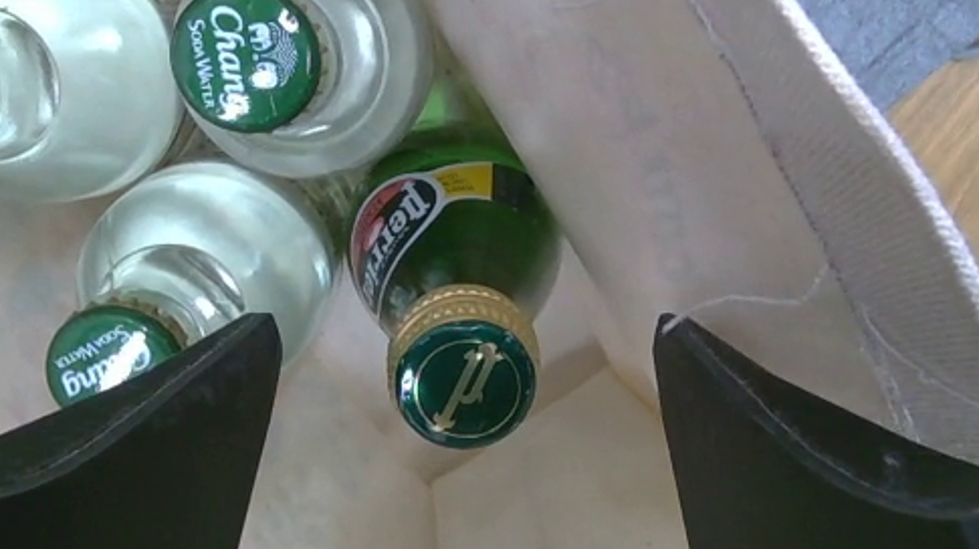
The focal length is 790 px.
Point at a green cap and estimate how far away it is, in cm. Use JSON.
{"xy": [243, 55], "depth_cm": 14.2}
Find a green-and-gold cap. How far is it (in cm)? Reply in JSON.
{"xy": [463, 352], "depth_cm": 13.7}
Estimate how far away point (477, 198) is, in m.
0.20
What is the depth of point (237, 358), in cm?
12.7
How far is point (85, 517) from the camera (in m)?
0.08
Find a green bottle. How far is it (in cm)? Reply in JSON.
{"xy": [455, 247], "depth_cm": 18.2}
